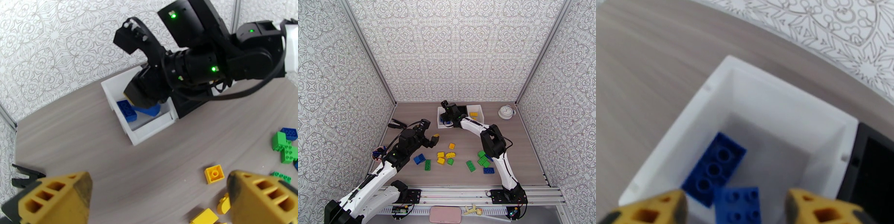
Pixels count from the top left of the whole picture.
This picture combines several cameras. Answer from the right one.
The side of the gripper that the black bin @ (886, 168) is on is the right.
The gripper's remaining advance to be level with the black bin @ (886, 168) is 3.8 centimeters.
